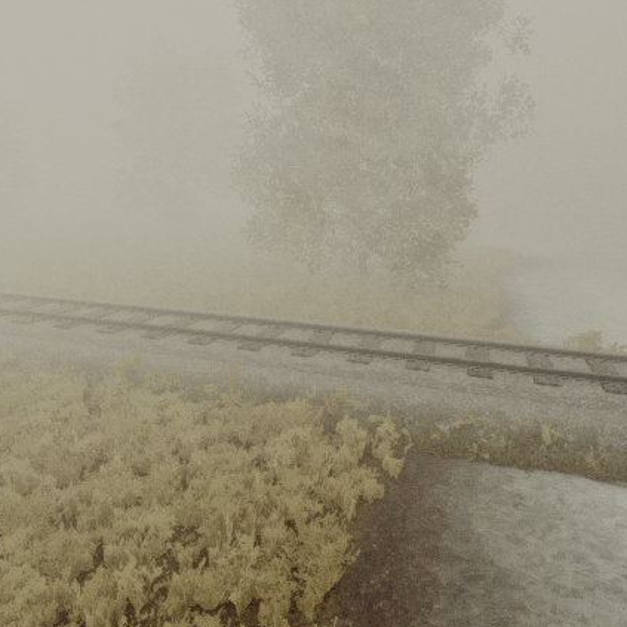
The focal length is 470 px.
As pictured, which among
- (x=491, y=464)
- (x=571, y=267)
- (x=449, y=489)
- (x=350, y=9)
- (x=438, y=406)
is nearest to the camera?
(x=449, y=489)

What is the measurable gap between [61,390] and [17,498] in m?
4.72

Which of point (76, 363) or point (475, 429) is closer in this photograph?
point (475, 429)

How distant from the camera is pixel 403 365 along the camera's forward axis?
35.9 feet

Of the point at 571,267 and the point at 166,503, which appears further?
the point at 571,267

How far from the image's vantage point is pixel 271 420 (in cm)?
895

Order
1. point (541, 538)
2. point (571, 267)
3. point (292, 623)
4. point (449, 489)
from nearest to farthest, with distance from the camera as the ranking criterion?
1. point (292, 623)
2. point (541, 538)
3. point (449, 489)
4. point (571, 267)

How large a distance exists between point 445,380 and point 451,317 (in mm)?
7082

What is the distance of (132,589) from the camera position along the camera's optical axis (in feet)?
17.6

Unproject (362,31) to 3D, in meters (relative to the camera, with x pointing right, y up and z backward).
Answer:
(1.70, 9.41, -15.81)

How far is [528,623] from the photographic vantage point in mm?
5249

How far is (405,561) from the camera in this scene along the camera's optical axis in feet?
20.1

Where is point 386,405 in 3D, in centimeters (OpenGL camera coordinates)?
(150, -186, -947)

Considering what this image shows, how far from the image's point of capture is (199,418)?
373 inches

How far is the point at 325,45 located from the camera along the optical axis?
17.6 meters

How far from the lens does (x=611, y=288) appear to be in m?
24.7

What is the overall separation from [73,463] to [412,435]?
19.1ft

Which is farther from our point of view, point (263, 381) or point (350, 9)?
point (350, 9)

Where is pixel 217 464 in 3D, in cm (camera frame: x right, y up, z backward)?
(-158, -255, -812)

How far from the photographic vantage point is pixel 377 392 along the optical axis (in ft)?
32.5

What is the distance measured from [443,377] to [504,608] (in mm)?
5315

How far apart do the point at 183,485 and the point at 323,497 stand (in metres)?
2.33
